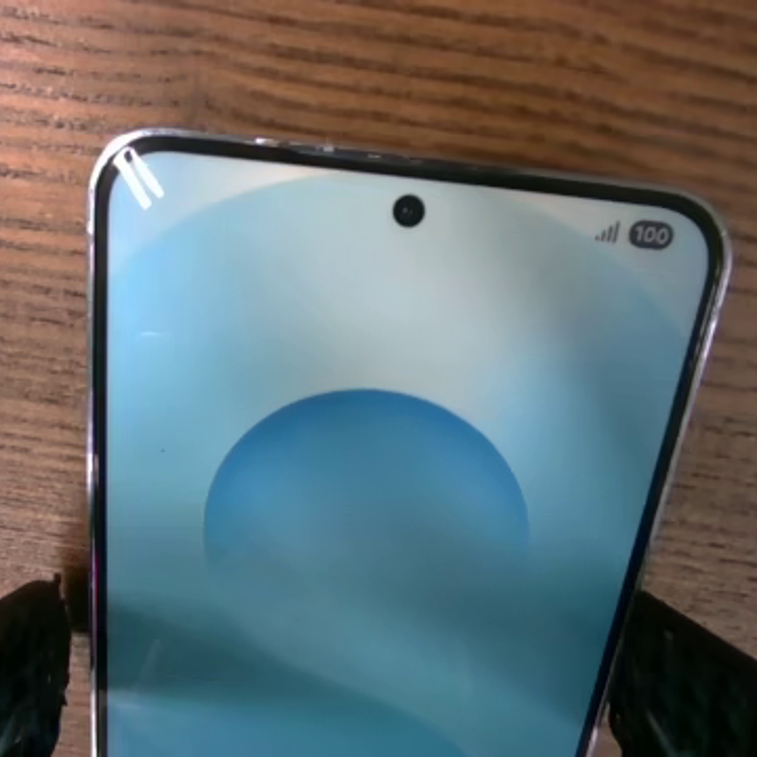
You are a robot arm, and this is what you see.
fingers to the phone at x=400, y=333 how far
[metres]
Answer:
0.043
